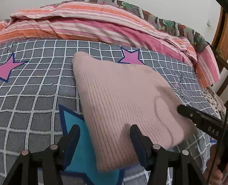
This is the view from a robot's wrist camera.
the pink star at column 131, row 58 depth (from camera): 394 mm
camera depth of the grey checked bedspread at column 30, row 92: 165 mm
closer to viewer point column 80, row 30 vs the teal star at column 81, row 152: the teal star at column 81, row 152
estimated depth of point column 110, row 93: 157 mm
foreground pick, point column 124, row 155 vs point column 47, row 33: point column 124, row 155
